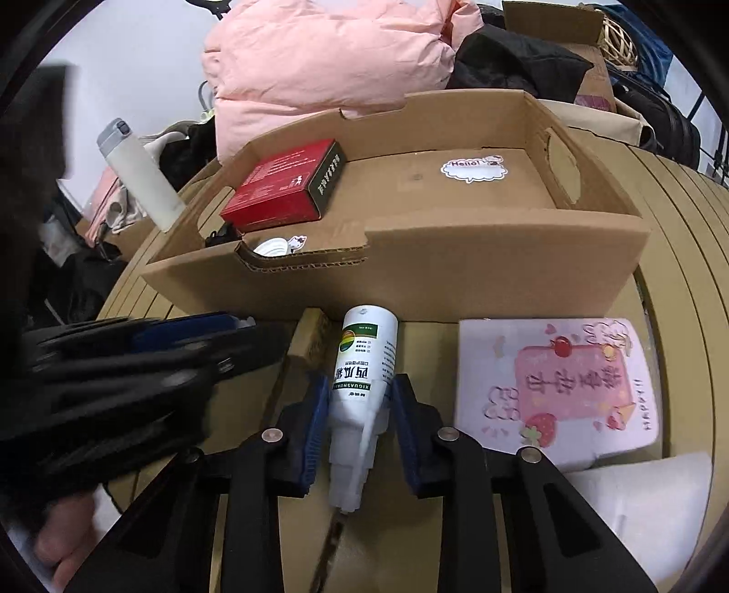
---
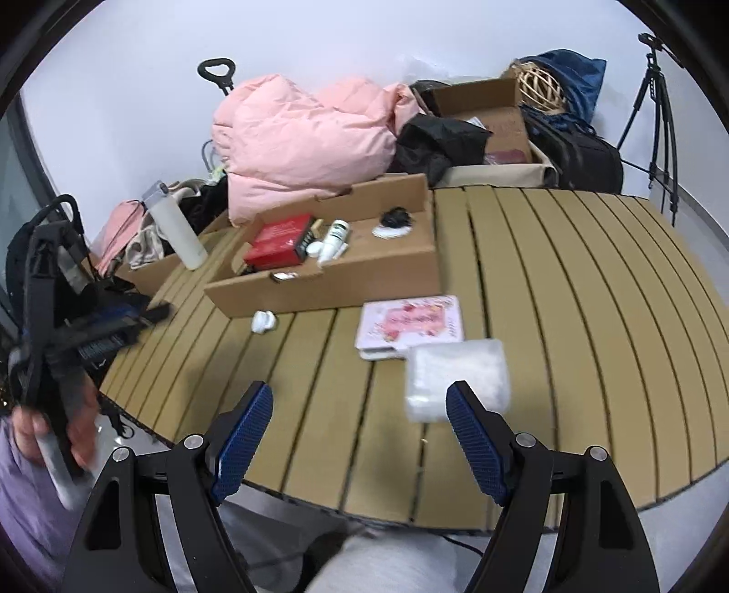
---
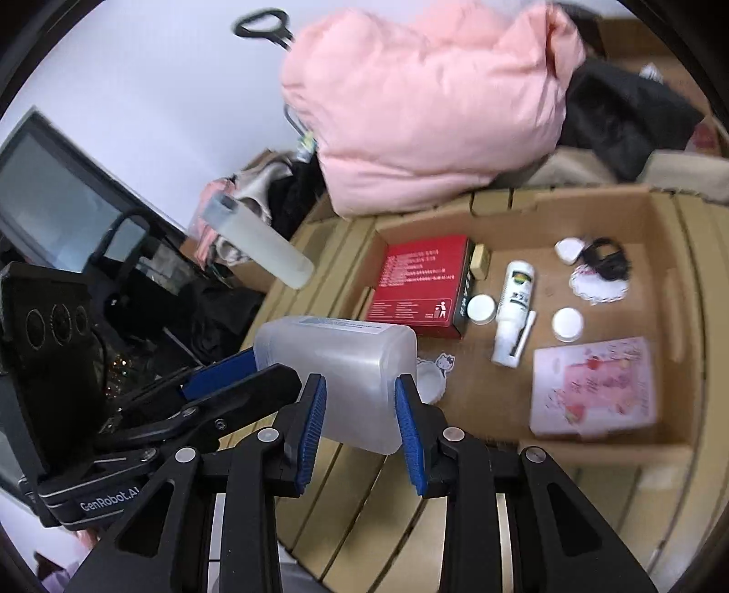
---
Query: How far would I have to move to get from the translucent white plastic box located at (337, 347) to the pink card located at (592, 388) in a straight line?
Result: 18.2 cm
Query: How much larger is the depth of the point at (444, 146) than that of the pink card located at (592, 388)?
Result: 13.6 cm
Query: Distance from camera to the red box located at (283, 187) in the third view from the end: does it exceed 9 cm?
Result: yes
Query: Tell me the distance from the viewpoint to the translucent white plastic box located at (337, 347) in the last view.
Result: 12.9 cm
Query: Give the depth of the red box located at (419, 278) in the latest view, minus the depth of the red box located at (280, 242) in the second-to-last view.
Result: -14.4 cm
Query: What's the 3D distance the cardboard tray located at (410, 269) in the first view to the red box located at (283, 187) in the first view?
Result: 15.9 cm
